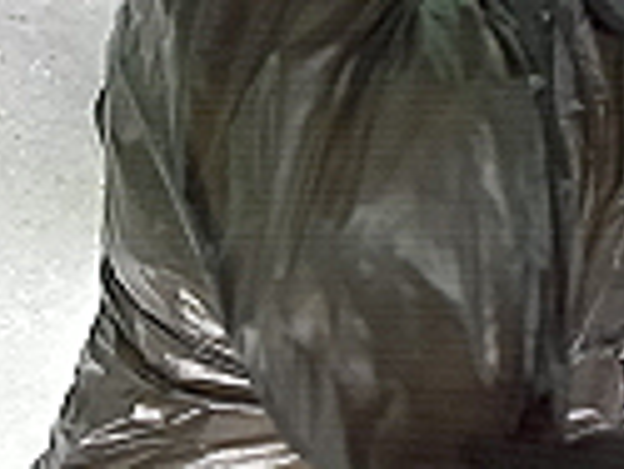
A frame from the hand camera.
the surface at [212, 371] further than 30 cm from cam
No.
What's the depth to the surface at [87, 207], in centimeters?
62.1 cm.
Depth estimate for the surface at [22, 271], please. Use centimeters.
60.6 cm.
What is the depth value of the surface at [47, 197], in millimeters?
609 mm.
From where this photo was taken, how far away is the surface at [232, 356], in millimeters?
133 mm.
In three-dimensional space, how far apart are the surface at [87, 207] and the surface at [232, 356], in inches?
22.3 in.
